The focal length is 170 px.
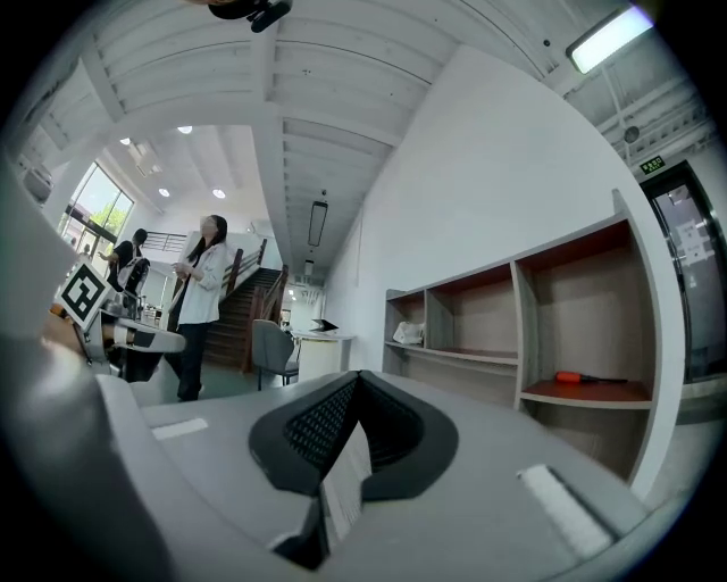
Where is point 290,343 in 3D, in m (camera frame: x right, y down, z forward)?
(-0.562, 0.427, 1.232)

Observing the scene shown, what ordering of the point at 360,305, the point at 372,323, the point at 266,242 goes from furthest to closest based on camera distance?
the point at 266,242 → the point at 360,305 → the point at 372,323

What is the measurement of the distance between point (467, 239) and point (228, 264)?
16.815 ft

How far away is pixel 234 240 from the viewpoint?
13.081ft

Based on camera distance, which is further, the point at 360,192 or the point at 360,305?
the point at 360,192

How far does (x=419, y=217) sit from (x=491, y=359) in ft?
2.67

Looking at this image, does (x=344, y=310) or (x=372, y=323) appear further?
(x=344, y=310)

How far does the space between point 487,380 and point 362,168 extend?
2.21 m

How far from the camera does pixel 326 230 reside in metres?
3.06

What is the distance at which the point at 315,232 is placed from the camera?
8.373ft

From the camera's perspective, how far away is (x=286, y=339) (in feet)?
3.99

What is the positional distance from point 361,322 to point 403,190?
1.17 metres

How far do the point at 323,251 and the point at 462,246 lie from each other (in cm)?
359.5

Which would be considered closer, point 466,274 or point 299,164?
point 466,274

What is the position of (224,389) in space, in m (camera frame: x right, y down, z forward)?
(-1.546, 1.125, 1.437)

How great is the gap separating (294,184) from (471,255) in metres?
2.37

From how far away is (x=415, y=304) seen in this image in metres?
0.84

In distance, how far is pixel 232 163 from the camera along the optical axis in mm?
2304

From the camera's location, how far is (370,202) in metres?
1.89

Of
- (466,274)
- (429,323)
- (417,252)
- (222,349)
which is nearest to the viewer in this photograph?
(466,274)

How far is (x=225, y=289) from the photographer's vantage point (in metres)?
3.68

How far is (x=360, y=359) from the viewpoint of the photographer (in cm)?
146.2

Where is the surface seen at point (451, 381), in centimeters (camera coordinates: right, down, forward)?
(32.2, 33.8, 54.0)
